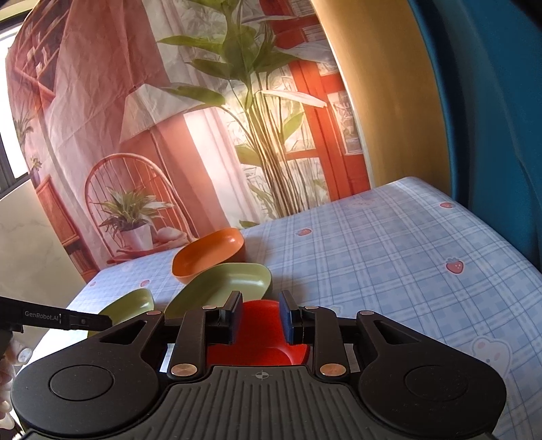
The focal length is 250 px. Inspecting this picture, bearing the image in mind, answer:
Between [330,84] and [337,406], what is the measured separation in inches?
24.36

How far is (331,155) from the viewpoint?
22.86 inches

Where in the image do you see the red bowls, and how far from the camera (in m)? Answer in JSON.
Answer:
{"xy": [257, 338], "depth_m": 0.237}

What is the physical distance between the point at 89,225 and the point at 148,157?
0.45 metres

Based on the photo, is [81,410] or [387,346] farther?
[387,346]

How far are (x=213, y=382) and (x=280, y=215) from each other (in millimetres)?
659

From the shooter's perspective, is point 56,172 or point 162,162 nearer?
point 162,162

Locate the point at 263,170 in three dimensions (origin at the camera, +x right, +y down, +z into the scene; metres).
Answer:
(0.012, -0.170, 0.644)

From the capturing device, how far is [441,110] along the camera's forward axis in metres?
0.50

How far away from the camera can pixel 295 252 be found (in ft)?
1.42

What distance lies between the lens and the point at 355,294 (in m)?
0.29

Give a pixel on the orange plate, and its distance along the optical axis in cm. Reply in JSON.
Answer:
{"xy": [210, 252], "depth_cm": 55.2}

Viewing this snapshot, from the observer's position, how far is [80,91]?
1.932 feet

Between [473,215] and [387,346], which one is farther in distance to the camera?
[473,215]

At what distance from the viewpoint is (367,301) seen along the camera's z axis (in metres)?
0.28

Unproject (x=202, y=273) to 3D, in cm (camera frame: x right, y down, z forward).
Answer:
(-9.5, 6.4, 41.8)

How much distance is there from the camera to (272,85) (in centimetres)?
52.8

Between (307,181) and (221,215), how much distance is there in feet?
0.88

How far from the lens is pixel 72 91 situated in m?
0.59
